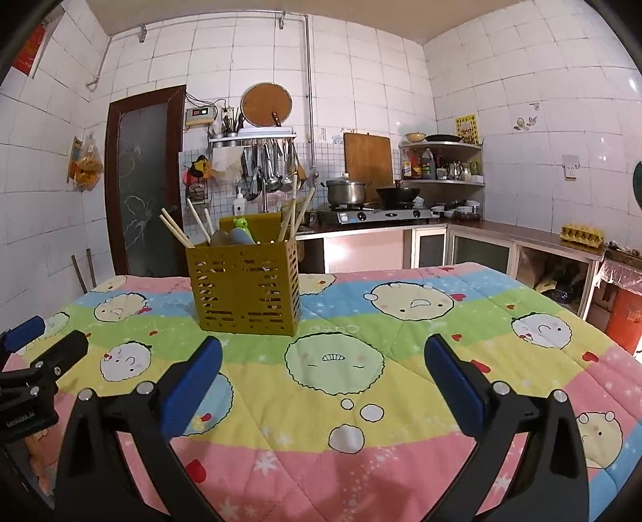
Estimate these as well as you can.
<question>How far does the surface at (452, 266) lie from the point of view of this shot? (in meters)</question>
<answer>0.54 metres</answer>
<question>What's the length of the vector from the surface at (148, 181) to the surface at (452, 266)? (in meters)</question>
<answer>1.81 metres</answer>
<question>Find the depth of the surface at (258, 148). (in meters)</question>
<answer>1.48 metres</answer>
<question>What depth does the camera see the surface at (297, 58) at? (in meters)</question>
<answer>1.45 metres</answer>
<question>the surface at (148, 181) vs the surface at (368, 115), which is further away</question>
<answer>The surface at (368, 115)</answer>
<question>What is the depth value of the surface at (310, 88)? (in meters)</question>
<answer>1.52 metres</answer>
